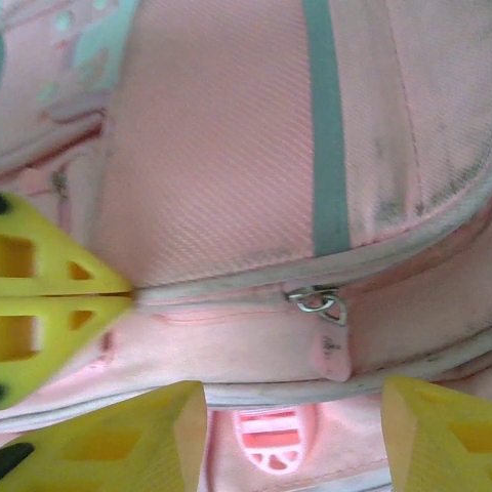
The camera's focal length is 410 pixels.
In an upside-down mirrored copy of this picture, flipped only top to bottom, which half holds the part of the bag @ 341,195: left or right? Right.
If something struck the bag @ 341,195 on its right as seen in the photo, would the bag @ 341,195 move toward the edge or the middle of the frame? The middle.
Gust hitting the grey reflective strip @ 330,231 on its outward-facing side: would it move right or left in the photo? Left.
